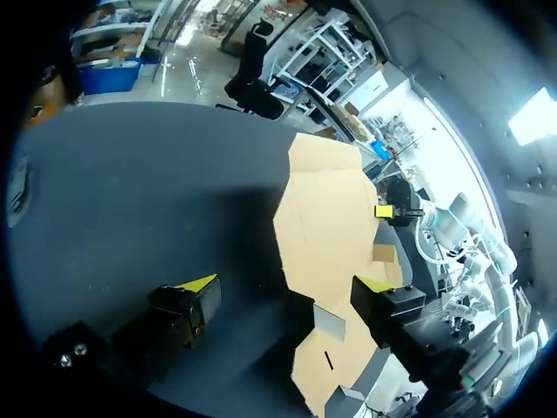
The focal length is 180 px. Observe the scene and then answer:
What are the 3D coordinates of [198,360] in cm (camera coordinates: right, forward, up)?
(-8.9, 12.5, -14.8)

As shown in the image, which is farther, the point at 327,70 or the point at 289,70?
the point at 327,70

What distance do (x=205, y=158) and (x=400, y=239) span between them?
121.1 centimetres

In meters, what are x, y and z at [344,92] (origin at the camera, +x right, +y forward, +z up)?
(1.171, 2.981, 2.490)

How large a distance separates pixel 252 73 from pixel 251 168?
4.672 ft

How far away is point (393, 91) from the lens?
10.230 feet

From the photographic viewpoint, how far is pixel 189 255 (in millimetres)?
183

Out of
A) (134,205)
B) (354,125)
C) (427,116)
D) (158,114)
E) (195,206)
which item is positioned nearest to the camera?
(134,205)

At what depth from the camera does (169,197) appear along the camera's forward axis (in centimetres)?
19.9

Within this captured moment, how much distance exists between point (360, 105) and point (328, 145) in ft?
14.50

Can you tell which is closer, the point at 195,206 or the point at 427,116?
the point at 195,206

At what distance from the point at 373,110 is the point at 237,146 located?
4.70 meters

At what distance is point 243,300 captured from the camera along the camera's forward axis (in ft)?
0.64

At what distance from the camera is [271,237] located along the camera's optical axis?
27.3 centimetres

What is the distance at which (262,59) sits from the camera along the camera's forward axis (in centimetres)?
117.5

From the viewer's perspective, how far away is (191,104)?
31.0 cm

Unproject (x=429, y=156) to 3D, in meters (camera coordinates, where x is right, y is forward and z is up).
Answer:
(3.506, 3.307, 1.447)

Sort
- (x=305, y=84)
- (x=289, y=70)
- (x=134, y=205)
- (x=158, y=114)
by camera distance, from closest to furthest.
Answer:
(x=134, y=205) < (x=158, y=114) < (x=289, y=70) < (x=305, y=84)

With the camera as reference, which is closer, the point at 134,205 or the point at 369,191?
the point at 134,205

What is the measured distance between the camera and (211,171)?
26.2 cm

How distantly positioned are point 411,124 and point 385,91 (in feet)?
3.52

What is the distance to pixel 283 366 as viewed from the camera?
0.17 metres

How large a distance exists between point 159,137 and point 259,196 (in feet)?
0.66
